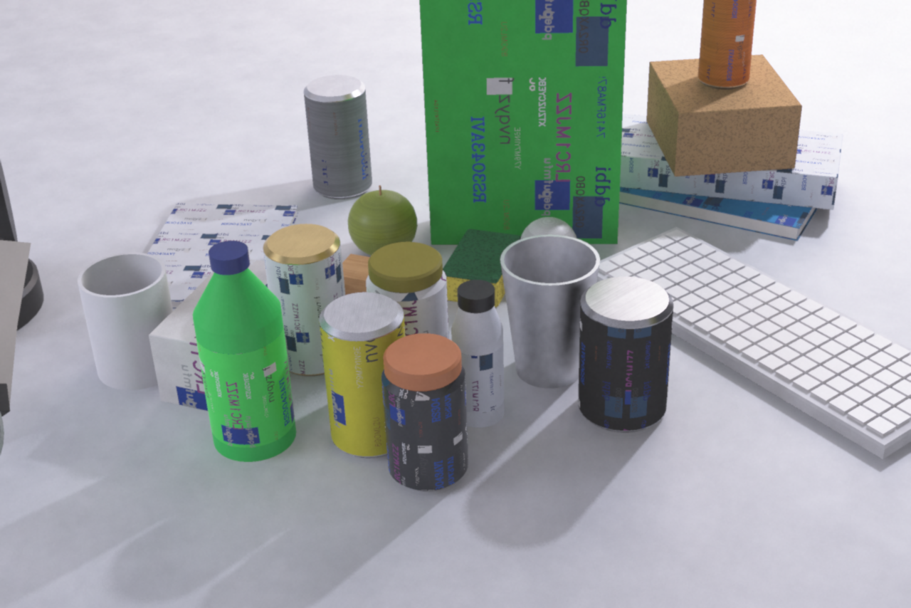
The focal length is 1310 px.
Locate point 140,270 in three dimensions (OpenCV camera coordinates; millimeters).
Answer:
(-280, -30, 1166)

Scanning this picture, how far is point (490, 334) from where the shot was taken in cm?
104.5

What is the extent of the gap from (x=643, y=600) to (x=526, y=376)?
270 mm

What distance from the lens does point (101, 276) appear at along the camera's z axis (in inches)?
45.54

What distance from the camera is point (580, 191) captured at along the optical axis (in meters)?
1.306

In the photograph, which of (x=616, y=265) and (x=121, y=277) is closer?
(x=121, y=277)

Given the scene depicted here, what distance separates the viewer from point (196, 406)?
3.678 ft

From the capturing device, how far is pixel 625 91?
65.40 inches

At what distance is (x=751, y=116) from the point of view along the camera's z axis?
1.314 meters

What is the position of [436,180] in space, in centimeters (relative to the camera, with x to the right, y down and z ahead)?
(-1.9, -12.3, 130.7)

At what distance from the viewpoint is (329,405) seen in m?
1.052

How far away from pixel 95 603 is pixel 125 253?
1.131 feet

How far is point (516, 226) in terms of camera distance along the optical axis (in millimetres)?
1331

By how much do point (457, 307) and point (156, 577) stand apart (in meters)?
0.416

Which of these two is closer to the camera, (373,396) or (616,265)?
(373,396)

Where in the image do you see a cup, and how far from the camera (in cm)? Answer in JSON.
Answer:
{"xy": [547, 305], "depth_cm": 107.4}

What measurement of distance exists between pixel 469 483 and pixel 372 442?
0.278ft

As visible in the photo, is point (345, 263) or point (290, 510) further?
point (345, 263)
